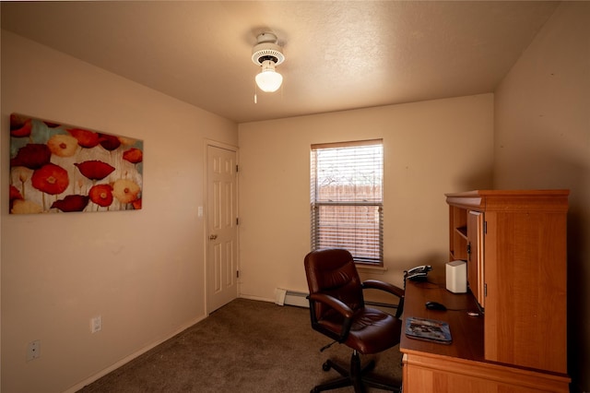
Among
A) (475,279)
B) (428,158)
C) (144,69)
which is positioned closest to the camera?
(475,279)

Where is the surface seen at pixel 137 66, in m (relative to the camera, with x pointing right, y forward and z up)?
(-1.29, 2.19, 1.06)

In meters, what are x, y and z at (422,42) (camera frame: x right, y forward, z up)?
(0.89, 1.85, 1.06)

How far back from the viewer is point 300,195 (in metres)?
3.57

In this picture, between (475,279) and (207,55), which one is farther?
(207,55)

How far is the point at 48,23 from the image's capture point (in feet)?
5.32

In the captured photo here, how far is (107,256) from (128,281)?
33 centimetres

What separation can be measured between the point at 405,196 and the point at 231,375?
2.49m

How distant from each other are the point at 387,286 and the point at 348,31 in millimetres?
1950

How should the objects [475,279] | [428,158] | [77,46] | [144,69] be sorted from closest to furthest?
[475,279] → [77,46] → [144,69] → [428,158]

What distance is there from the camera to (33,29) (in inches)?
66.2

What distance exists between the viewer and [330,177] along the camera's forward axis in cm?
347

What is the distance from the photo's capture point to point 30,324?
1.79 metres

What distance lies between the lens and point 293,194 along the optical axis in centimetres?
361

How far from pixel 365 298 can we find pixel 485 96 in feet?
8.46

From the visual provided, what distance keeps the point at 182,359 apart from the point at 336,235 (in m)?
2.08

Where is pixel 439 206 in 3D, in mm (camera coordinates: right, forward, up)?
(1591, 2945, -107)

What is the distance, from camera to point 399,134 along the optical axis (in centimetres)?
310

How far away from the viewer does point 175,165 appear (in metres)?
2.91

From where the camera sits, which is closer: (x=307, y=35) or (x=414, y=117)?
(x=307, y=35)

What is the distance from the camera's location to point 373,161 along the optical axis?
325 centimetres

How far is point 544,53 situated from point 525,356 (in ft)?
5.73
